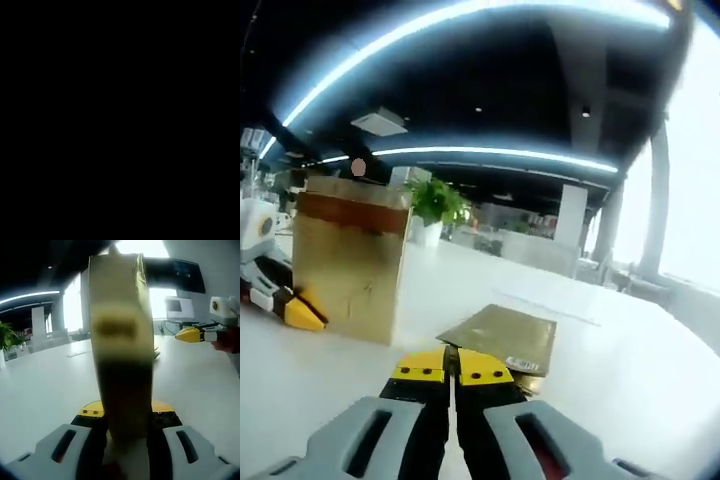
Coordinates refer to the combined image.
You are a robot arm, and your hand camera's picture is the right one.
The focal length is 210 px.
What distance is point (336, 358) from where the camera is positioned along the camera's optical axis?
0.15m

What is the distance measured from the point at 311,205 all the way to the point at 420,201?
2.398ft

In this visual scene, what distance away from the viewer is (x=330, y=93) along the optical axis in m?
2.38

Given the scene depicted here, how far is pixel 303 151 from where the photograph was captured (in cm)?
404.4

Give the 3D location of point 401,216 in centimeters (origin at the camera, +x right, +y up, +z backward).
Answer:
(-7.2, 2.2, -18.7)

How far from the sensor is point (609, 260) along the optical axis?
2413 millimetres

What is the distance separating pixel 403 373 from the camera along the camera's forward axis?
2.83 inches

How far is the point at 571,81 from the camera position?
191.4cm

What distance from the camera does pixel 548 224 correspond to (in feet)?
18.77

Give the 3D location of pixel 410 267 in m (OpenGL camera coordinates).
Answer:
(-0.187, -0.074, -0.551)

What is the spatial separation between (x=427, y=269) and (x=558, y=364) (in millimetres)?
433

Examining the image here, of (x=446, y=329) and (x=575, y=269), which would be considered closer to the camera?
(x=446, y=329)

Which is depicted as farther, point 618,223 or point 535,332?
point 618,223

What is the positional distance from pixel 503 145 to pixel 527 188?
1.92 metres

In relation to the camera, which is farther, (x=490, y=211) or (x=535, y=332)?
(x=490, y=211)

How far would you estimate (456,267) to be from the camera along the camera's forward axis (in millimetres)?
703

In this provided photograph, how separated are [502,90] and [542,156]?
6.216 ft
